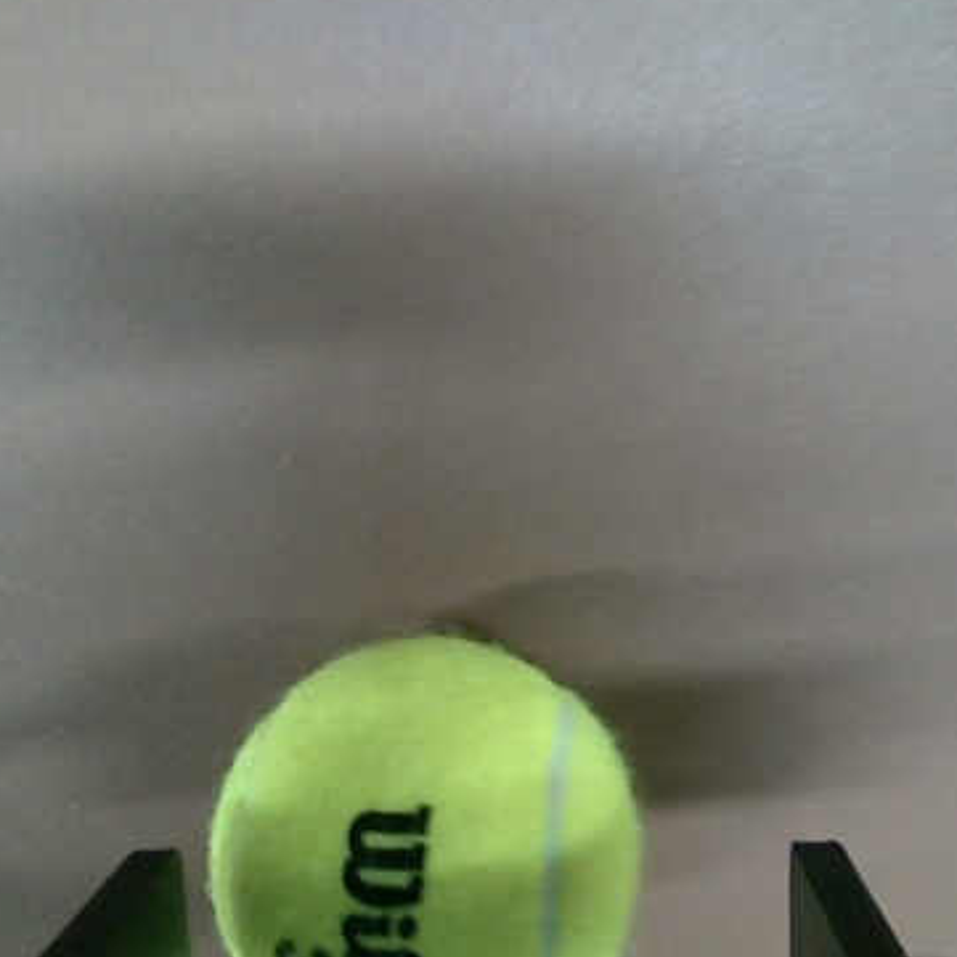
Lateral shift needed to align the end effector with the tennis ball at (425, 833), in inches?
=> Left by 0.3 in
